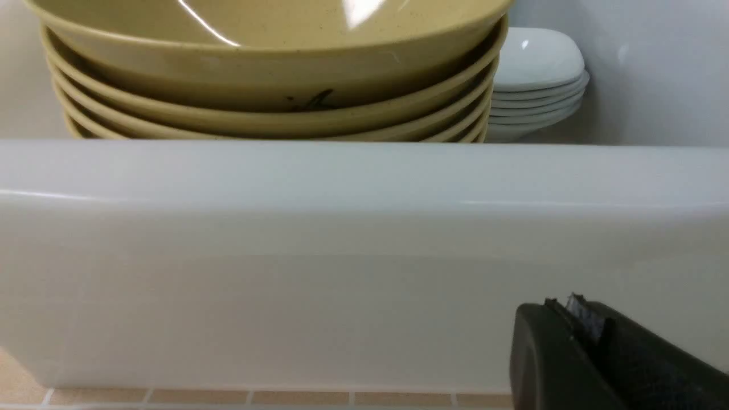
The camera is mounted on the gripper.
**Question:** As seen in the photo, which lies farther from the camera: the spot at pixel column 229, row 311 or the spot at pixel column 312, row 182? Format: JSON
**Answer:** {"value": "spot at pixel column 229, row 311"}

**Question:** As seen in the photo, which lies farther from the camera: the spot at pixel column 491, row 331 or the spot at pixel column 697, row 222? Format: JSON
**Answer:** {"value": "spot at pixel column 491, row 331"}

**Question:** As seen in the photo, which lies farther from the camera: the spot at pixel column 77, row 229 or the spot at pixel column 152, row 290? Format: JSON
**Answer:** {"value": "spot at pixel column 152, row 290"}

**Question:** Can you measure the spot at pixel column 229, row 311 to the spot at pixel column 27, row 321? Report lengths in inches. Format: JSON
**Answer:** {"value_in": 3.2}

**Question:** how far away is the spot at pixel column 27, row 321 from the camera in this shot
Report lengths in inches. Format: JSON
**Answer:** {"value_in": 7.8}

